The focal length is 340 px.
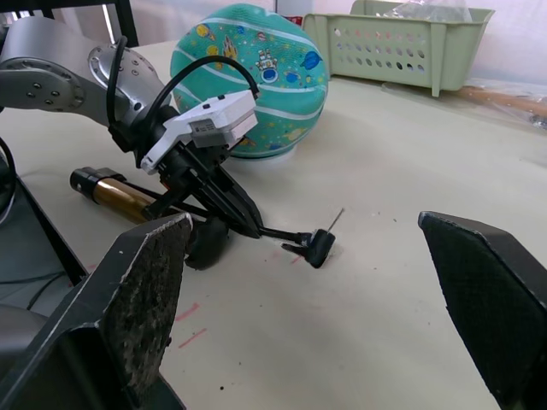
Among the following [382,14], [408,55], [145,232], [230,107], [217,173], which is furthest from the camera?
[382,14]

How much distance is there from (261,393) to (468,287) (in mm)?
172

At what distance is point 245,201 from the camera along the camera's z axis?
0.312 m

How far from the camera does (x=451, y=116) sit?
52.3 cm

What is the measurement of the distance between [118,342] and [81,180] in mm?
329

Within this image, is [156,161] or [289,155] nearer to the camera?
[156,161]

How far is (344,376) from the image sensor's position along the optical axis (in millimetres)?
214

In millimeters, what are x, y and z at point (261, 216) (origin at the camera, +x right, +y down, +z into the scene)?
(-13, 14, 328)

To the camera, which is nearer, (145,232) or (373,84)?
(145,232)

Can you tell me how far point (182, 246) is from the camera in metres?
0.096

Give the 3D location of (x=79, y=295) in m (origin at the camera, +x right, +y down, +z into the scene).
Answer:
(-0.036, 0.017, 0.061)

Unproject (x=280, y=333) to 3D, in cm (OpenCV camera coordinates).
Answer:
(0.4, 9.3, 23.9)

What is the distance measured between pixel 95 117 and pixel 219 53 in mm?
151

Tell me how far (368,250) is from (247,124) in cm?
15.1

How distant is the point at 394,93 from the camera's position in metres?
0.596

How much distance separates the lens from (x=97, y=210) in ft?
1.108

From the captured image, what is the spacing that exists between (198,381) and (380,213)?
0.726 ft

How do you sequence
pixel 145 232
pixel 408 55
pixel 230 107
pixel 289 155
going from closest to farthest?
pixel 145 232 < pixel 230 107 < pixel 289 155 < pixel 408 55

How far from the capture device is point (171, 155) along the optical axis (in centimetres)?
26.4

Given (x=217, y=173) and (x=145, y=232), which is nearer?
(x=145, y=232)

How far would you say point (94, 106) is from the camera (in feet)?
0.883

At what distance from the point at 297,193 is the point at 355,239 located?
8.6 centimetres

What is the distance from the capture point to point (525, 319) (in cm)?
6.1
